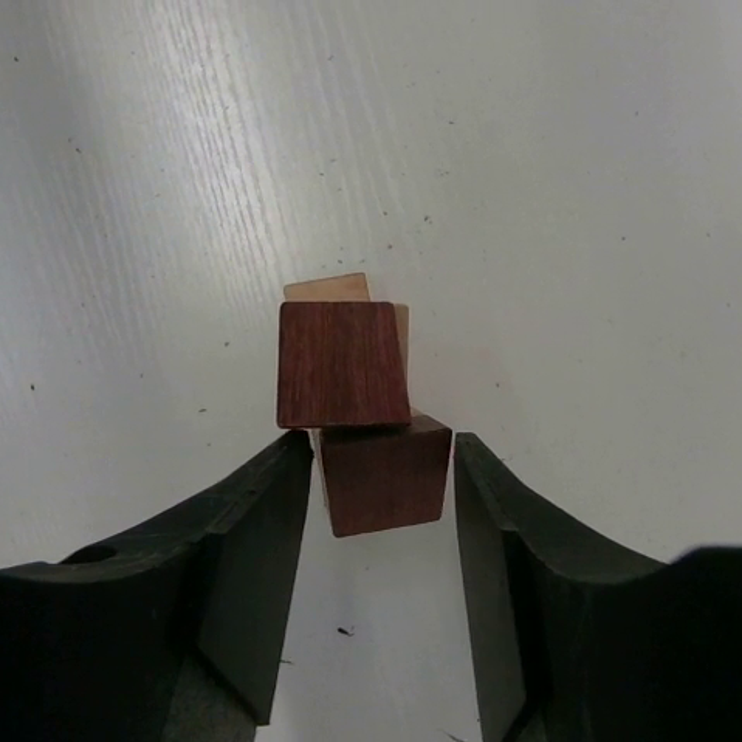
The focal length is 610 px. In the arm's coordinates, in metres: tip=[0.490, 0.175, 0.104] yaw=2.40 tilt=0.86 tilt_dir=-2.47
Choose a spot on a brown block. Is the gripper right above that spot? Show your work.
Brown block: at (340, 371)
Going straight down, the gripper lands at: (380, 445)
Error right in the picture ≈ -0.010 m
Error up in the picture ≈ 0.018 m
Picture right, in the arm's axes = (cos(yaw), sin(yaw)) = (cos(2.40), sin(2.40)) = (-0.737, 0.675)
Picture up, in the arm's axes = (-sin(yaw), cos(yaw)) = (-0.675, -0.737)
Move = error right × picture right + error up × picture up = -0.010 × (-0.737, 0.675) + 0.018 × (-0.675, -0.737) = (-0.005, -0.020) m
New position = tip + move = (0.490, 0.175) + (-0.005, -0.020) = (0.485, 0.155) m
Distance to move = √((-0.005)² + (-0.020)²) = 0.021 m
Lined up (within 0.02 m)? 0.021 ≥ 0.02, so no
